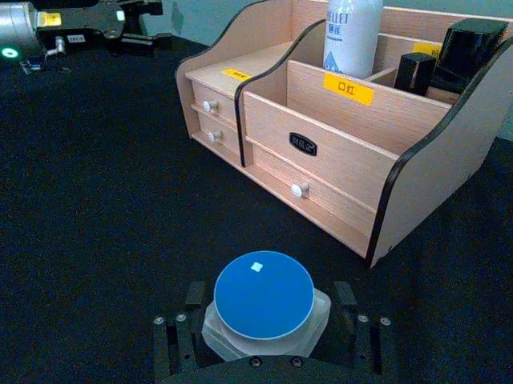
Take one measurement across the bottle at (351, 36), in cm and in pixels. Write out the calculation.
Actual size ≈ 4.2 cm
Endpoints: (326, 33), (376, 40)
Size in pixels = √((376 - 326)² + (40 - 33)²) = 50 px
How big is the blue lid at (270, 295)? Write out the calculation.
Actual size ≈ 5.2 cm
Endpoints: (214, 295), (313, 295)
Size in pixels = 313 - 214 = 99 px
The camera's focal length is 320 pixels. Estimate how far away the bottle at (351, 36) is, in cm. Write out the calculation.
Depth = focal length · actual size / size in pixels = 320 · 4.2 / 50 = 26.9 cm
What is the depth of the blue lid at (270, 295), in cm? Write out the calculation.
Depth = focal length · actual size / size in pixels = 320 · 5.2 / 99 = 16.8 cm
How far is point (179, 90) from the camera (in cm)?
36.7
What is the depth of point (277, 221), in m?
0.285
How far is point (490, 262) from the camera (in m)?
0.233
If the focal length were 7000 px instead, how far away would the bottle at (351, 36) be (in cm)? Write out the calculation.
Depth = focal length · actual size / size in pixels = 7000 · 4.2 / 50 = 588.0 cm
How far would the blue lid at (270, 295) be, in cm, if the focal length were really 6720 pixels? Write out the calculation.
Depth = focal length · actual size / size in pixels = 6720 · 5.2 / 99 = 353.0 cm
